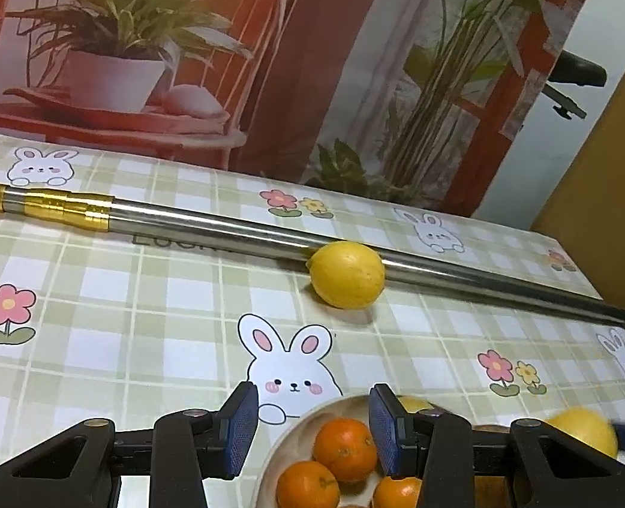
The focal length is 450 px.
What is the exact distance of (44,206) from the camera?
31.8 centimetres

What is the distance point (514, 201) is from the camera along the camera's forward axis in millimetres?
1274

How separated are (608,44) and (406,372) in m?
1.272

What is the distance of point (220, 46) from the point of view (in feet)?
1.833

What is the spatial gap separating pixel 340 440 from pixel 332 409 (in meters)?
0.030

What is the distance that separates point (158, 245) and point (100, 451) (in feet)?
0.964

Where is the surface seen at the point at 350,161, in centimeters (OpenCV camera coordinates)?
(6.3, -15.6, 74.1)

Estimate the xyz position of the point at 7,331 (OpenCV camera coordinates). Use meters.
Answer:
(-0.198, 0.047, 0.240)

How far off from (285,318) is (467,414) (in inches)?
6.44

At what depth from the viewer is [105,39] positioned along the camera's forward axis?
50.1 cm

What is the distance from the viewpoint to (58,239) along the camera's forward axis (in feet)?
1.047

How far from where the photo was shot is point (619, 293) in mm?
649

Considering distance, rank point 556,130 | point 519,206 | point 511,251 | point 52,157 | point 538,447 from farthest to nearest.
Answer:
point 519,206 > point 556,130 > point 511,251 > point 52,157 > point 538,447

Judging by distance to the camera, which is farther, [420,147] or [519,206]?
[519,206]

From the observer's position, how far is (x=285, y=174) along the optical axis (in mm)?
728

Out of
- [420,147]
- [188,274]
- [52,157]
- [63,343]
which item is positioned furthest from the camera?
[420,147]

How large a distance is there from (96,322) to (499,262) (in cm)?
47.4

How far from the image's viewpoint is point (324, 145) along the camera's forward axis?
711 millimetres

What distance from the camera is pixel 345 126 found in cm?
69.6

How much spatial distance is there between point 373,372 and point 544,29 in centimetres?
68.6

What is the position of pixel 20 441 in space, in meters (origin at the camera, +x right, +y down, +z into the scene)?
(-0.160, 0.099, 0.191)

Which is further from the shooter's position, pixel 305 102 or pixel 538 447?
pixel 305 102

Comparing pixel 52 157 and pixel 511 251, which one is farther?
pixel 511 251
